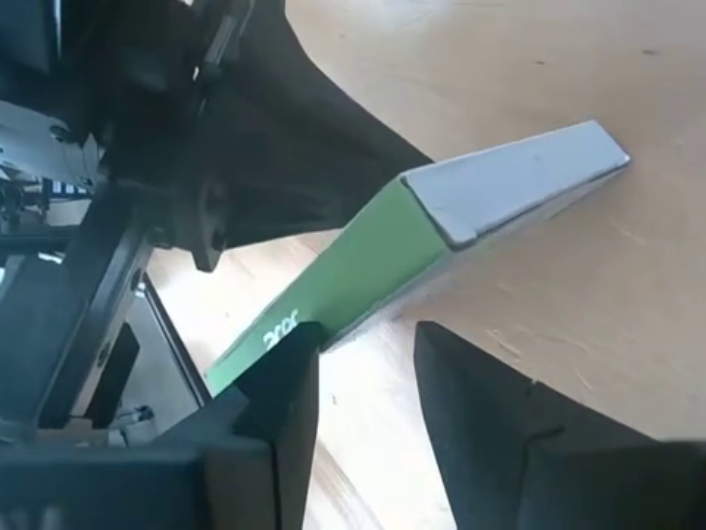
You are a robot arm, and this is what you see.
Say whether the surface at (78,55) is located less than 5 centimetres from the camera that shot this. Answer yes or no.

no

Let me know the depth of the surface at (464,249). (in centimetres) Don't use digits.

eight centimetres

Which is the closer of the two, the surface at (372,499) or the surface at (375,256)?

the surface at (375,256)

What's the as-the-crow-flies distance from the surface at (372,499) to the surface at (186,223)? (in centimetres) Don't use digits.

sixteen centimetres

